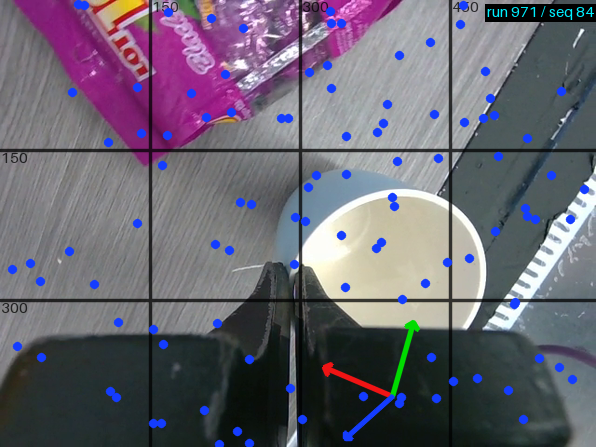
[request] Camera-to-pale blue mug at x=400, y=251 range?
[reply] 20 centimeters
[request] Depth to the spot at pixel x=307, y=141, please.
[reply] 24 centimeters
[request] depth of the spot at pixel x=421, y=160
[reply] 26 centimeters
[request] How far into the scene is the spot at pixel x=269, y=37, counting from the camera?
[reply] 16 centimeters
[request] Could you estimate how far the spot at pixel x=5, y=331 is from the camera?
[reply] 25 centimeters
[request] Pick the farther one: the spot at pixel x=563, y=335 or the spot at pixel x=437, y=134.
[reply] the spot at pixel x=563, y=335
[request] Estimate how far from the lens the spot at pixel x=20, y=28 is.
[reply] 20 centimeters
